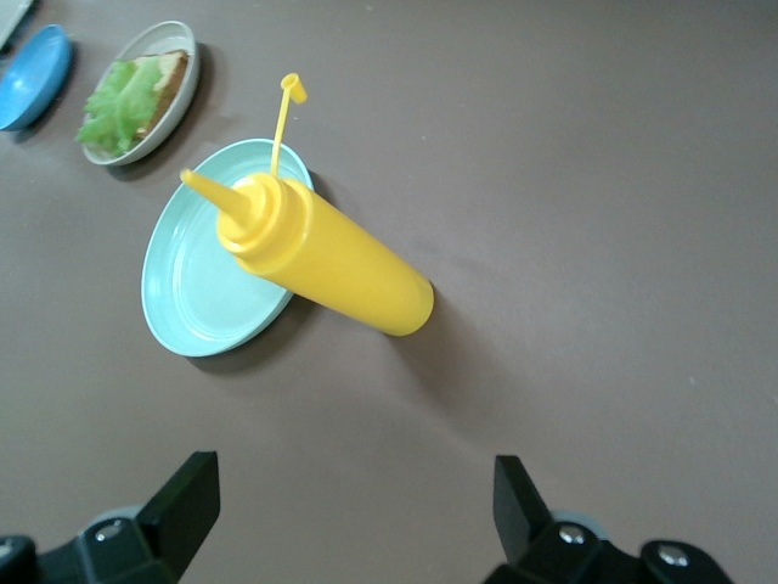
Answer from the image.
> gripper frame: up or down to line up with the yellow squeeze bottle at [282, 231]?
up
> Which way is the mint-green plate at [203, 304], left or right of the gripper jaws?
left
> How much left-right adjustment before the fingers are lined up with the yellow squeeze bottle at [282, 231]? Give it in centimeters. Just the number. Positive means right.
-3.4
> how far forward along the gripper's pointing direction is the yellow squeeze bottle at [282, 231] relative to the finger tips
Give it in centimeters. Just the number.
4.0
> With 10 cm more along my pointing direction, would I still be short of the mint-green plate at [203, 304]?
Yep.
